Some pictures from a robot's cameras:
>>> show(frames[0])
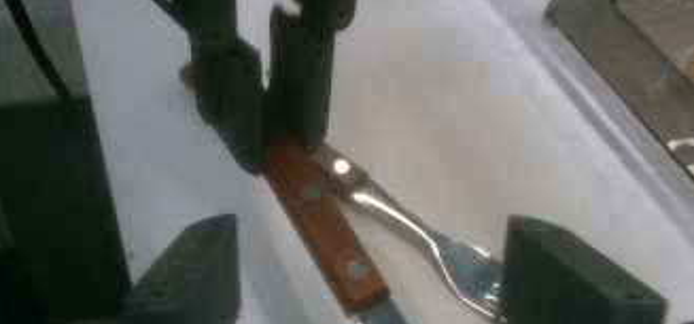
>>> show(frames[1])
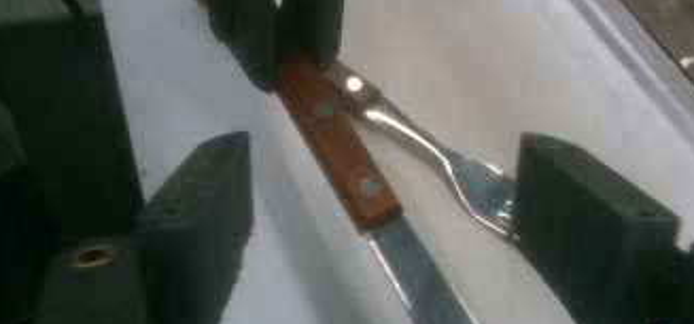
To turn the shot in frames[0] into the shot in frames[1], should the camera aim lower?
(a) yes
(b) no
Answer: a
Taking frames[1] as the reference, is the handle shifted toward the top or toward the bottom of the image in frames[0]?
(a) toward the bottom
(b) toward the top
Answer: a
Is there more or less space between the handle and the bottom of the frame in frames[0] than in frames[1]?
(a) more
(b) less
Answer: b
